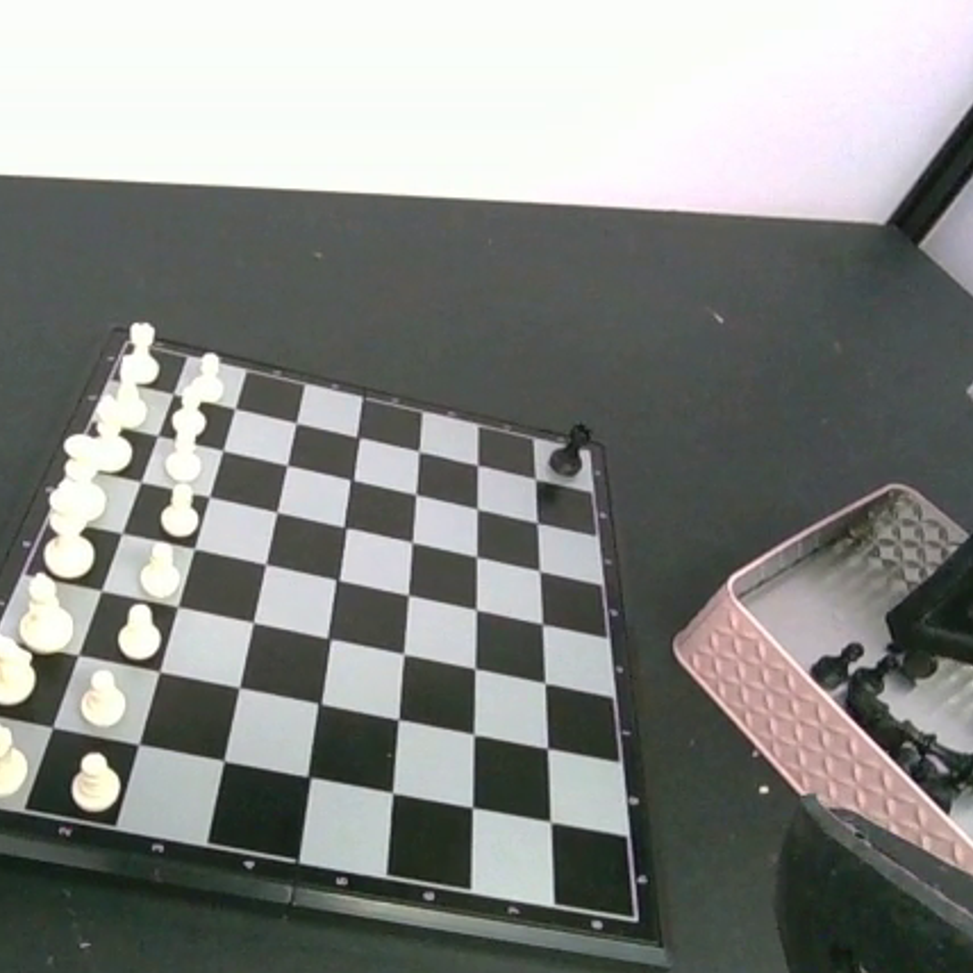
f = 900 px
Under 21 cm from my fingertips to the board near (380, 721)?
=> no
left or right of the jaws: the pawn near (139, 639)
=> left
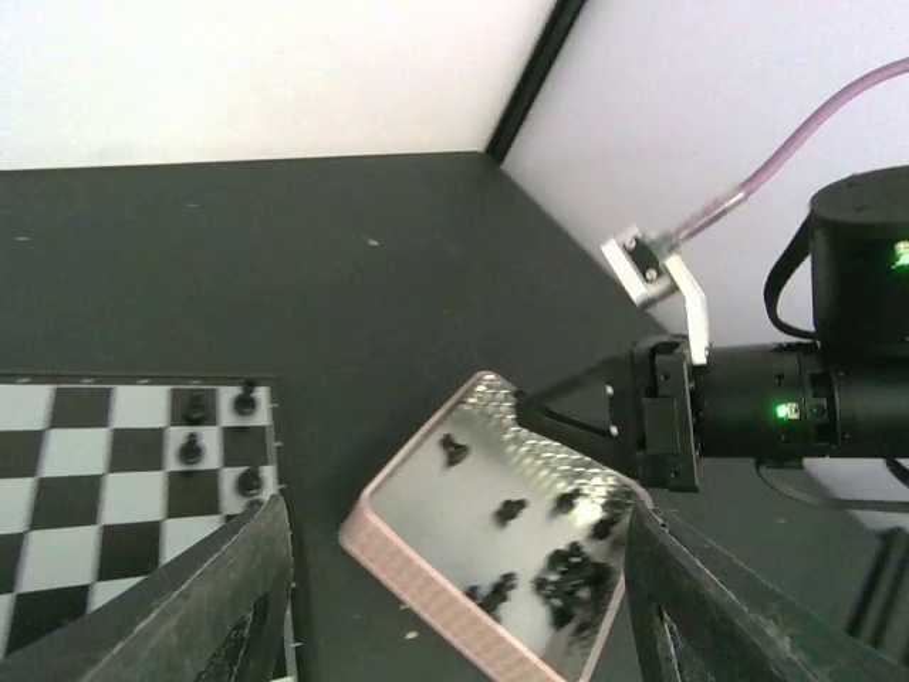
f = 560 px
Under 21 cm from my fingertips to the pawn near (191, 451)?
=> no
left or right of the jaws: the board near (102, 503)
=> left
